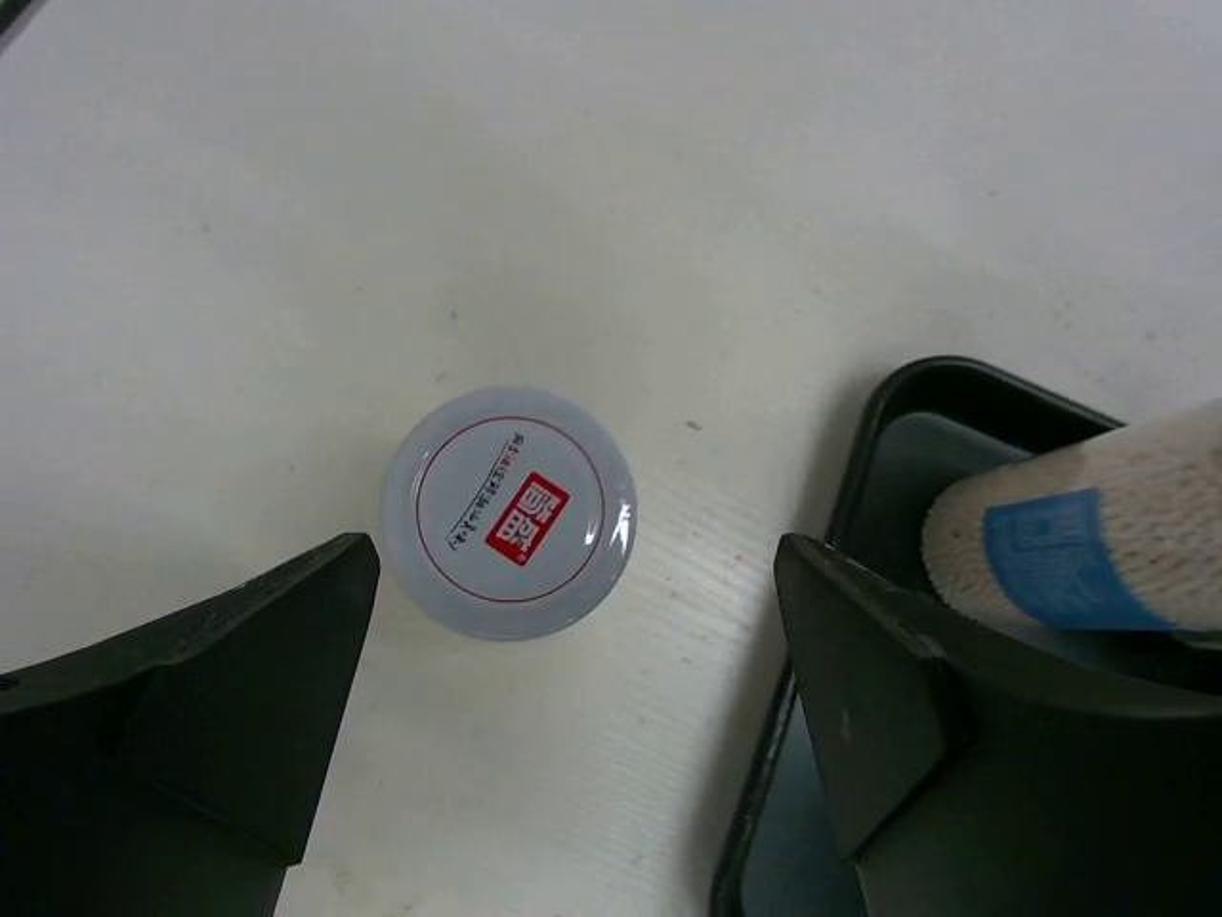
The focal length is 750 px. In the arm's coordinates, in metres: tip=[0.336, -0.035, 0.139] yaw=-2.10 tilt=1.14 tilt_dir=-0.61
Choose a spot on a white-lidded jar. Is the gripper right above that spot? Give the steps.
White-lidded jar: pixel (508, 511)
Where the gripper would land: (556, 568)
Offset right in the picture ≈ -0.011 m
Offset up in the picture ≈ 0.013 m
Picture right, in the arm's axes = (cos(yaw), sin(yaw)) = (cos(-2.10), sin(-2.10)) = (-0.505, -0.863)
Picture up, in the arm's axes = (-sin(yaw), cos(yaw)) = (0.863, -0.505)
Move = offset right × picture right + offset up × picture up = -0.011 × (-0.505, -0.863) + 0.013 × (0.863, -0.505) = (0.017, 0.003) m
Target = tip + move = (0.336, -0.035) + (0.017, 0.003) = (0.353, -0.032) m
Length of the move = √(0.017² + 0.003²) = 0.017 m
Lined up (within 0.02 m)? 0.017 < 0.02, so yes
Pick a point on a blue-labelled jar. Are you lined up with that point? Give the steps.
Blue-labelled jar: pixel (1089, 545)
Where the gripper would land: (556, 568)
Offset right in the picture ≈ 0.147 m
Offset up in the picture ≈ 0.008 m
Picture right, in the arm's axes = (cos(yaw), sin(yaw)) = (cos(-2.10), sin(-2.10)) = (-0.505, -0.863)
Picture up, in the arm's axes = (-sin(yaw), cos(yaw)) = (0.863, -0.505)
Move = offset right × picture right + offset up × picture up = 0.147 × (-0.505, -0.863) + 0.008 × (0.863, -0.505) = (-0.067, -0.131) m
Target = tip + move = (0.336, -0.035) + (-0.067, -0.131) = (0.269, -0.166) m
Length of the move = √((-0.067)² + (-0.131)²) = 0.147 m
Lined up (within 0.02 m)? 0.147 ≥ 0.02, so no
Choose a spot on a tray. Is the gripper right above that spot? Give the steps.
Tray: pixel (898, 411)
Where the gripper would land: (556, 568)
Offset right in the picture ≈ 0.144 m
Offset up in the picture ≈ 0.074 m
Picture right, in the arm's axes = (cos(yaw), sin(yaw)) = (cos(-2.10), sin(-2.10)) = (-0.505, -0.863)
Picture up, in the arm's axes = (-sin(yaw), cos(yaw)) = (0.863, -0.505)
Move = offset right × picture right + offset up × picture up = 0.144 × (-0.505, -0.863) + 0.074 × (0.863, -0.505) = (-0.009, -0.162) m
Target = tip + move = (0.336, -0.035) + (-0.009, -0.162) = (0.327, -0.197) m
Length of the move = √((-0.009)² + (-0.162)²) = 0.162 m
Lined up (within 0.02 m)? 0.162 ≥ 0.02, so no
